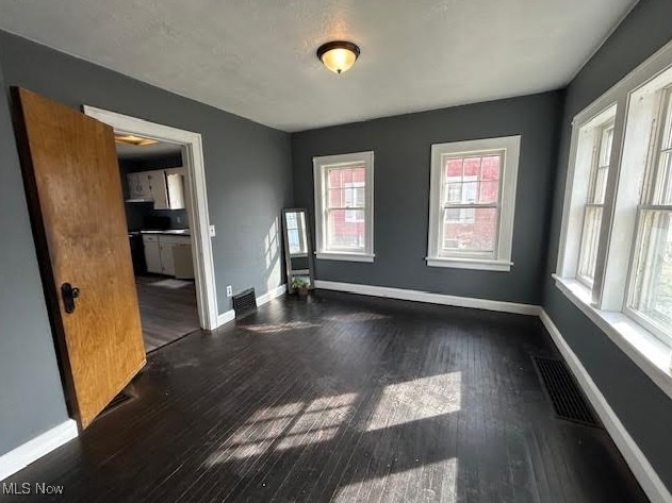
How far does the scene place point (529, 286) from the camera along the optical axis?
11.4 feet

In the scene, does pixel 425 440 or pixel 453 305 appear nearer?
pixel 425 440

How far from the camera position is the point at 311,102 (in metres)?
3.21

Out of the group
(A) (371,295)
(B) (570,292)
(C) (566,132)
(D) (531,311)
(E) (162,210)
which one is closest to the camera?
(B) (570,292)

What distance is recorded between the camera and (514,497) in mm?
1367

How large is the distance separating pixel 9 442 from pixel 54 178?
1485mm

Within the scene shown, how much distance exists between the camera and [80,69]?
211 centimetres

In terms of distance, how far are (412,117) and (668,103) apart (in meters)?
2.48

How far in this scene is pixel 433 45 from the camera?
81.3 inches

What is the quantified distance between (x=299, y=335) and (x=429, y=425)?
1656 millimetres

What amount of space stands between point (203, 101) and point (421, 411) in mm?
3527

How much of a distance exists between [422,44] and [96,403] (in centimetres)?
335

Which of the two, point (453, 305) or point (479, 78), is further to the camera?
point (453, 305)

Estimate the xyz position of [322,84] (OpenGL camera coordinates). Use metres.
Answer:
(-0.13, 1.58, -2.72)

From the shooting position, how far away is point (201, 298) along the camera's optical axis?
10.7ft

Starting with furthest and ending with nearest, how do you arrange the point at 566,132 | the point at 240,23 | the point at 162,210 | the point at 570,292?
the point at 162,210
the point at 566,132
the point at 570,292
the point at 240,23

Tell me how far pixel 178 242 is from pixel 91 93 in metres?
3.64

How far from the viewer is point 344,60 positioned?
2073 mm

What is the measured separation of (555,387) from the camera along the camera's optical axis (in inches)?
85.4

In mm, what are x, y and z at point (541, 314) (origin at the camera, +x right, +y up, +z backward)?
(2399, -736, -3355)

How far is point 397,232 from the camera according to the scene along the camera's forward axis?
406cm

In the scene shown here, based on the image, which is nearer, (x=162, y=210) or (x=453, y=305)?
(x=453, y=305)

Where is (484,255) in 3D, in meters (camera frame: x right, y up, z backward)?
(1.89, -0.06, -3.67)
